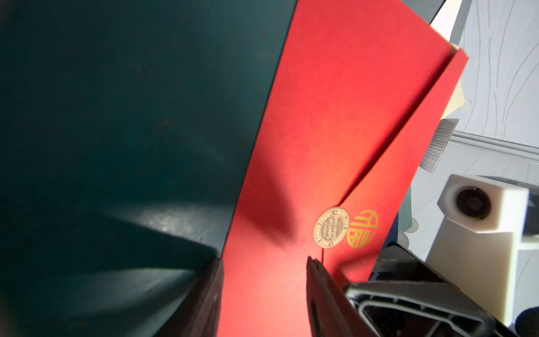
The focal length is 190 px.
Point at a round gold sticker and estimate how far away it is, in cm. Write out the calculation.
Location: (331, 226)
Opposite edges: (317, 243), (346, 210)
Size in pixels = √((346 − 317)² + (243 − 210)²) = 44 px
True size ≈ 2.4 cm
Distance from the camera = focal length × true size / size in pixels = 190 × 2.4 / 44 = 10.4 cm
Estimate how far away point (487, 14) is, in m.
0.393
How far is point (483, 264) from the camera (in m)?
0.108
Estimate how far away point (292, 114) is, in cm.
8.1
